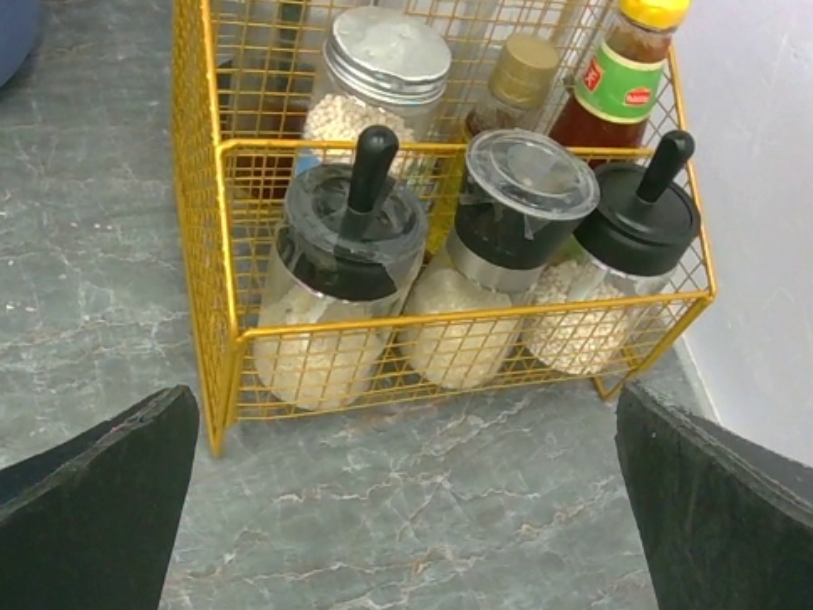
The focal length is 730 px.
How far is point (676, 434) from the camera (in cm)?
11.7
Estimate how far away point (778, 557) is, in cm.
8.4
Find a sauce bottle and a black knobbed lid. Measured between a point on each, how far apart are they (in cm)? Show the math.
Sauce bottle: pixel (604, 114), depth ~ 37.9 cm
Black knobbed lid: pixel (637, 232), depth ~ 35.3 cm
Gap across the image ~ 6.5 cm
Depth gap = 37.9 - 35.3 = 2.6 cm
Straight-line distance = sqrt(gap across the image**2 + depth gap**2) = sqrt(6.5**2 + 2.6**2) = 7.0 cm
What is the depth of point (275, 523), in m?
0.368
